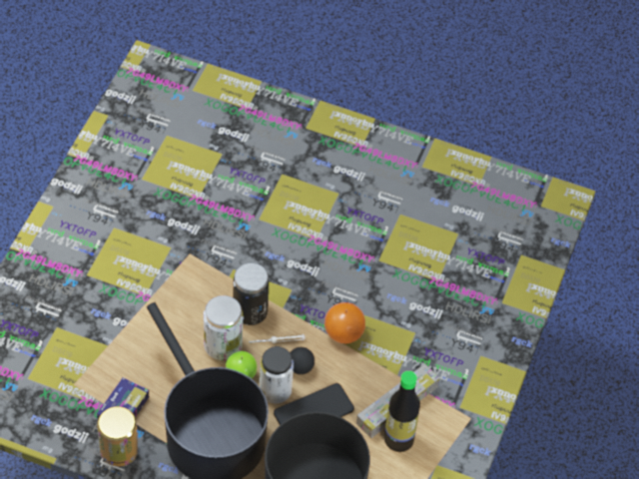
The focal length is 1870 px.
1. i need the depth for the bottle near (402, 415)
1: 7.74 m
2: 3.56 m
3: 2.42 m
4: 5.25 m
2
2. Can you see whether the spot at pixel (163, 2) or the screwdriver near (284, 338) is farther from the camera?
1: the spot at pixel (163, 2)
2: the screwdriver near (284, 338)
1
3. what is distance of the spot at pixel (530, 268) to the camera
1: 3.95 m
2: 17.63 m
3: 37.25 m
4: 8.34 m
1
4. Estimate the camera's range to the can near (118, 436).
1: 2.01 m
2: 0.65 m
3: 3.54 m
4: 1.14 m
3
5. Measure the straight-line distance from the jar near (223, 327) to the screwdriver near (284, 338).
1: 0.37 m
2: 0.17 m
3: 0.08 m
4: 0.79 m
2
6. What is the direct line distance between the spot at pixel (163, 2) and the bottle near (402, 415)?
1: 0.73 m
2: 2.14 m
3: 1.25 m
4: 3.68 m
2
